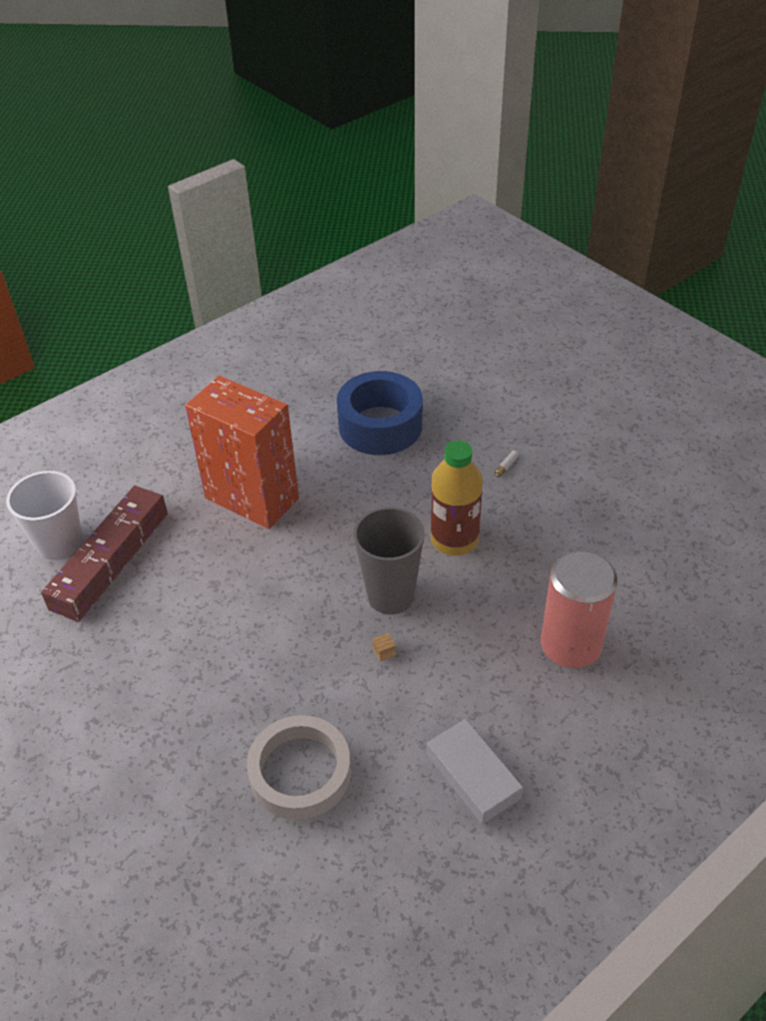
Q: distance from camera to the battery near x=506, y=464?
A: 130cm.
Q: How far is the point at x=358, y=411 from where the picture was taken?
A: 138cm.
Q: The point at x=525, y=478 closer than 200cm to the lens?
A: Yes.
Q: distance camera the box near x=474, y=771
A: 99cm.
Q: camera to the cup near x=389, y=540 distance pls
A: 115cm.
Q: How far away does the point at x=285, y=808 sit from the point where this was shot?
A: 97cm.
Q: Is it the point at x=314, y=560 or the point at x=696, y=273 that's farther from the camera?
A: The point at x=696, y=273.
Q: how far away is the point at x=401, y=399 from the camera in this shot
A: 136cm.
